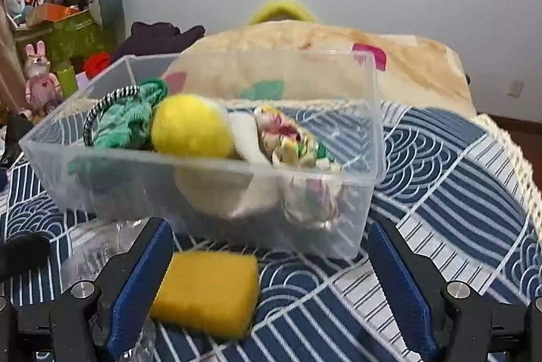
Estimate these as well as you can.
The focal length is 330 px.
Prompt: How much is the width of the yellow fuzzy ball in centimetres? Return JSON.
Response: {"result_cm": 4.3}

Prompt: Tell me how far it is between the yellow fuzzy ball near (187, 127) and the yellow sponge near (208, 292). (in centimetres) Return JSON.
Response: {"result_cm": 8.3}

